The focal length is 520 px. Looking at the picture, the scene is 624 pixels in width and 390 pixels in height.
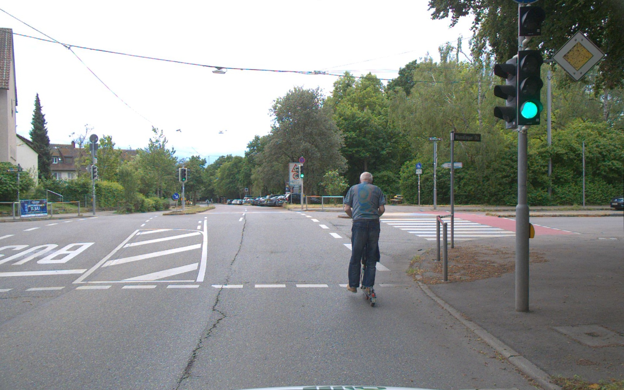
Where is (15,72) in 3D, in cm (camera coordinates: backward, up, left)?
(-4775, 1033, 2744)

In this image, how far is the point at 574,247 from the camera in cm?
1326

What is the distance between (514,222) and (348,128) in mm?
35070

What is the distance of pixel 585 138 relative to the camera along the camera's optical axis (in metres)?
37.6

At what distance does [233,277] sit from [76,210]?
33.9m

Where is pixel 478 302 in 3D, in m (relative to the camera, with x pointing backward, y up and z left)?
(-7.32, -1.47, -2.26)

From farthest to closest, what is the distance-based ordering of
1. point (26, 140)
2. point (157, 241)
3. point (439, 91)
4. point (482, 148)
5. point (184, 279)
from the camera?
point (26, 140) → point (439, 91) → point (482, 148) → point (157, 241) → point (184, 279)

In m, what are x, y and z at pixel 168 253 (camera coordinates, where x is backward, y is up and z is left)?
(-12.60, -1.42, 3.58)

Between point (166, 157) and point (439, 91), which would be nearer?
point (439, 91)

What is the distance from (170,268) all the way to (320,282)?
324 centimetres

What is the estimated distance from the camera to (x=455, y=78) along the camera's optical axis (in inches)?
1685

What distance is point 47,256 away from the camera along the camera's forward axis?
12.4 metres

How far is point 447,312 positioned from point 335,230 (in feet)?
39.1

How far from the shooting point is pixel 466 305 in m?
7.11

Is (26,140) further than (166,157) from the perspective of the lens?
Yes

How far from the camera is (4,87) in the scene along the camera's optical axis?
1534 inches

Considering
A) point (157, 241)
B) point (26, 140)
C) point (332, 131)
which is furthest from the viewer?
point (26, 140)

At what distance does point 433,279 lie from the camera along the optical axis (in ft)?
29.6

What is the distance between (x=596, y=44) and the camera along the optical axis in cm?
611

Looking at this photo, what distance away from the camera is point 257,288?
8.29 metres

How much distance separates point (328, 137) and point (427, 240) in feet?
103

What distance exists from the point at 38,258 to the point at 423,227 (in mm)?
13592

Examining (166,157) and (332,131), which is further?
(166,157)
